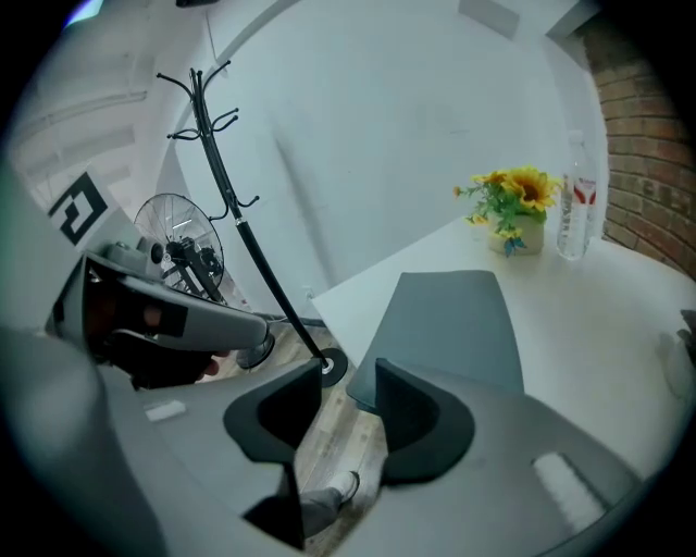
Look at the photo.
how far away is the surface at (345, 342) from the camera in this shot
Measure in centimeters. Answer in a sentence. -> The distance from the camera to the surface at (345, 342) comes out to 20.9 centimeters.
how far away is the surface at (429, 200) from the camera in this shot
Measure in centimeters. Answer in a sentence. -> The distance from the camera to the surface at (429, 200) comes out to 60.3 centimeters.
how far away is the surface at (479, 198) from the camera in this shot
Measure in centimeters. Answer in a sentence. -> The distance from the camera to the surface at (479, 198) comes out to 26.1 centimeters.
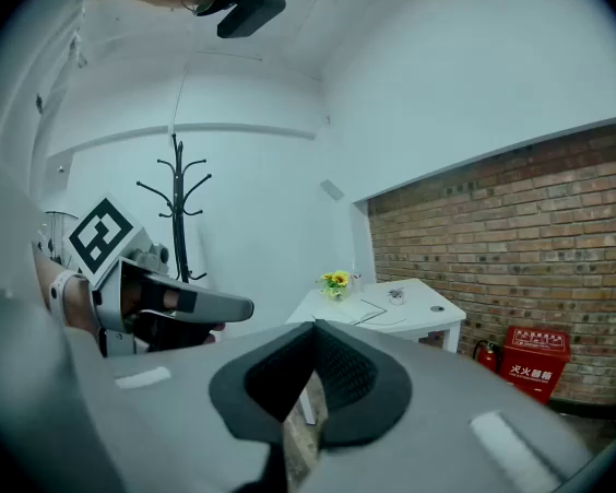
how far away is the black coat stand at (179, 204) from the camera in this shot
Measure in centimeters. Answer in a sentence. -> The distance from the camera to the black coat stand at (179, 204) comes out to 68.2 centimeters.
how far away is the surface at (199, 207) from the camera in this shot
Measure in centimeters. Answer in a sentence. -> The distance from the camera to the surface at (199, 207) comes out to 107.0 centimeters.
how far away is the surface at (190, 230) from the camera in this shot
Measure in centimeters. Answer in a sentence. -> The distance from the camera to the surface at (190, 230) comes out to 104.1 centimeters.
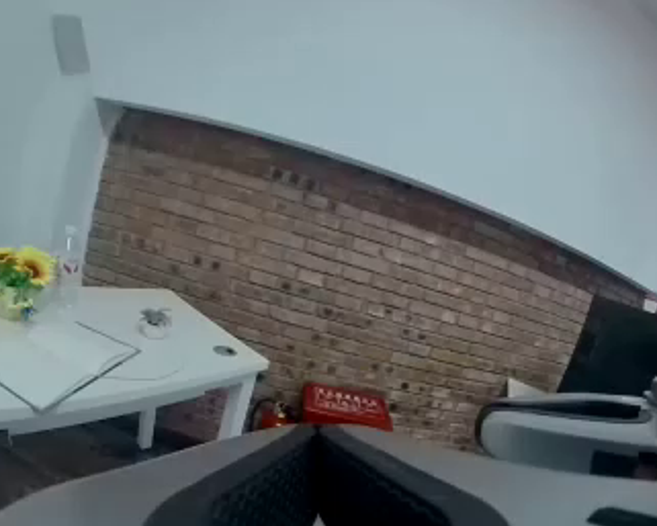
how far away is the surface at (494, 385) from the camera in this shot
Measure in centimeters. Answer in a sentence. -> The distance from the camera to the surface at (494, 385) comes out to 135.7 centimeters.
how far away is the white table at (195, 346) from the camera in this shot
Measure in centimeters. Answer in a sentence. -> The distance from the camera to the white table at (195, 346) comes out to 78.6 centimeters.
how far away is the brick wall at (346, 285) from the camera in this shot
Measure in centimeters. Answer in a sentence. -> The distance from the camera to the brick wall at (346, 285) comes out to 123.6 centimeters.
